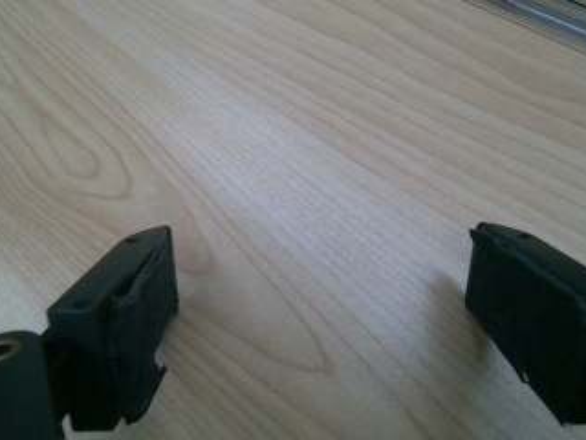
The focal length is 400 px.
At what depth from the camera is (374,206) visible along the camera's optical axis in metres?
0.118

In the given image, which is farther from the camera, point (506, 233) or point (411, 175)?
point (411, 175)

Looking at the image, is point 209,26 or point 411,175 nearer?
point 411,175

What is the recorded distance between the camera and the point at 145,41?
15.5 centimetres

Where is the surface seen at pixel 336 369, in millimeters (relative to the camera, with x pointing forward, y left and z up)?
(96, -10, -36)

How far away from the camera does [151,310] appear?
0.239ft

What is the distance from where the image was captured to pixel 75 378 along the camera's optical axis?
2.38 inches

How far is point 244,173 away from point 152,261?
5.5 centimetres

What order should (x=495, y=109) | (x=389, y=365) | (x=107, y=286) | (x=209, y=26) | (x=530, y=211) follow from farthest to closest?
(x=209, y=26) > (x=495, y=109) > (x=530, y=211) > (x=389, y=365) > (x=107, y=286)

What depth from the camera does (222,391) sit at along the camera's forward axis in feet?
0.306

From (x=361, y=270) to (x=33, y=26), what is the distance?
16.3cm

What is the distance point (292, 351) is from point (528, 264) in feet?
0.182

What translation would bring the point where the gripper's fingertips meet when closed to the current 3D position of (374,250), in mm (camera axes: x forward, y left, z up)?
(-1, -15, -2)

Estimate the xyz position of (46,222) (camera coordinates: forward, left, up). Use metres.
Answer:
(0.115, 0.072, -0.001)

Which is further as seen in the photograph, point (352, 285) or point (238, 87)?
point (238, 87)

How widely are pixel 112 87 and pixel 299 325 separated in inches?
4.27

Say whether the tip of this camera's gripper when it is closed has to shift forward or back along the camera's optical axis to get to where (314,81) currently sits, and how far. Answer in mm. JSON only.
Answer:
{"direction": "forward", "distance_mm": 32}

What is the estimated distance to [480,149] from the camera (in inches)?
5.07

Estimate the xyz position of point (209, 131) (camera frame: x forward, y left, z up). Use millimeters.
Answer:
(132, 28, 30)

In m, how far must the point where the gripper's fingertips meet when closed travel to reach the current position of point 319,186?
0.019

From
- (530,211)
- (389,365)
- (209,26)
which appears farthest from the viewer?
(209,26)

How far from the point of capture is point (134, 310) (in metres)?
0.065

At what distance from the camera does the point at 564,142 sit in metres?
0.131

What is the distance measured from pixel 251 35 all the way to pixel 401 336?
0.125 meters

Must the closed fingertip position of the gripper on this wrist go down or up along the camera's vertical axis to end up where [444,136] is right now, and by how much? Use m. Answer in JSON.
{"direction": "up", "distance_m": 0.034}

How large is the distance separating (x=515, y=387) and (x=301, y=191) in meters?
0.075

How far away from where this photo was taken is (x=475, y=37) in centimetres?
15.6
